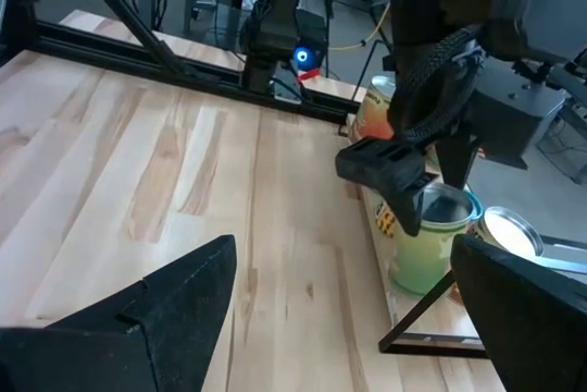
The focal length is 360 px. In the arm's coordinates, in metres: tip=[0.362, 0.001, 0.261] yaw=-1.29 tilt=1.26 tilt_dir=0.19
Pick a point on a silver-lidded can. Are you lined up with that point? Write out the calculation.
Silver-lidded can: pixel (501, 229)
Where the gripper would land if lowered vertically: below the image
Gap right in the image ≈ 0.218 m
Gap up in the image ≈ 0.186 m
Image right, in the arm's axes = (cos(yaw), sin(yaw)) = (cos(-1.29), sin(-1.29)) = (0.277, -0.961)
Image up, in the arm's axes = (-sin(yaw), cos(yaw)) = (0.961, 0.277)
Move = gap right × image right + gap up × image up = 0.218 × (0.277, -0.961) + 0.186 × (0.961, 0.277) = (0.239, -0.158) m
Goal = tip + move = (0.362, 0.001) + (0.239, -0.158) = (0.601, -0.157) m
Length of the move = √(0.239² + (-0.158)²) = 0.287 m
Lined up (within 0.02 m)? 0.287 ≥ 0.02, so no
